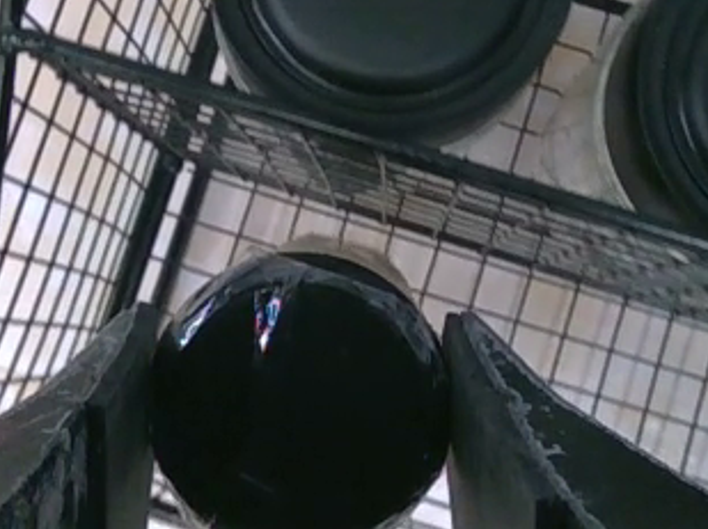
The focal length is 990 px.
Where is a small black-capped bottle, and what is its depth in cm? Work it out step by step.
Location: (294, 372)
Edge pixels: (167, 480), (430, 330)
Size in the image = sqrt((430 - 167)**2 + (480 - 330)**2) = 303 px
True size ~ 3.9 cm
Depth = focal length * true size / size in the image = 990 * 3.9 / 303 = 12.7 cm
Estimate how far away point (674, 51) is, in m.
0.16
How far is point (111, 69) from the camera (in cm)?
15.6
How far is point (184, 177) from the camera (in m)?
0.31
